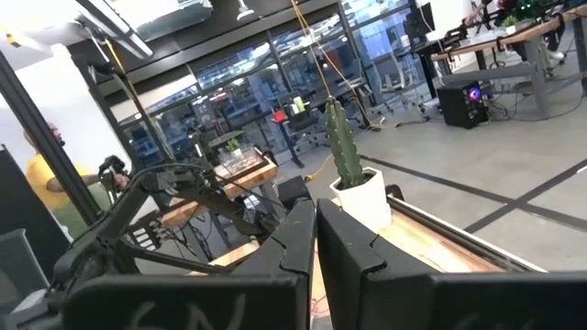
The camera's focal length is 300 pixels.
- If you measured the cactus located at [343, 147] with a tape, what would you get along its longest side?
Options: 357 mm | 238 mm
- 238 mm
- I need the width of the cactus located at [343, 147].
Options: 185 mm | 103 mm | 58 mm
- 58 mm
